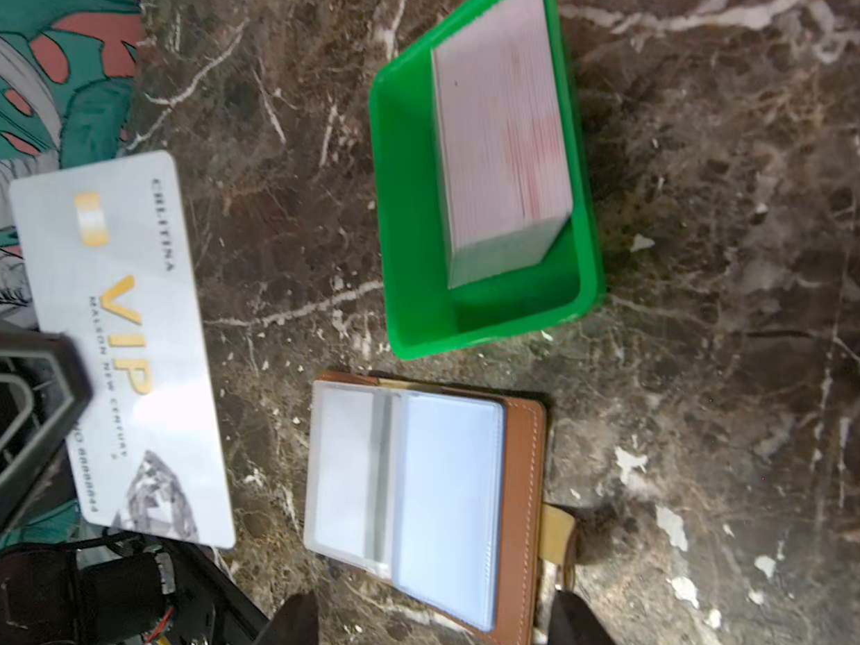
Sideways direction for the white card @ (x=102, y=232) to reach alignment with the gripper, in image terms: right.
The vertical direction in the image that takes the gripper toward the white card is up.
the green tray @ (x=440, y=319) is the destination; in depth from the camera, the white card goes farther
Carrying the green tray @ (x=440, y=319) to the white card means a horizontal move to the left in the frame.
